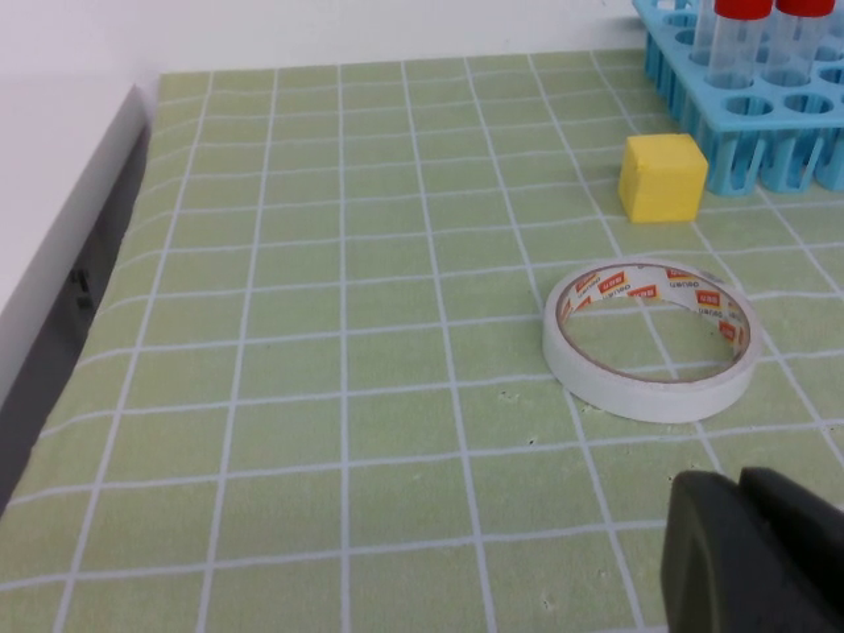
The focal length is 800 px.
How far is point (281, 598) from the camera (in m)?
0.285
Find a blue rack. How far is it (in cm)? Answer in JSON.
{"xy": [778, 135], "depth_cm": 45.8}
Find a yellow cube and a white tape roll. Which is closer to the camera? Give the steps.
Yellow cube: at (663, 168), depth ≈ 44.3 cm
White tape roll: at (623, 394), depth ≈ 34.0 cm
Depths: 34.0 < 44.3
Closer to the camera: white tape roll
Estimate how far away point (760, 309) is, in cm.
40.0
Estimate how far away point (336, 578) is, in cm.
29.0
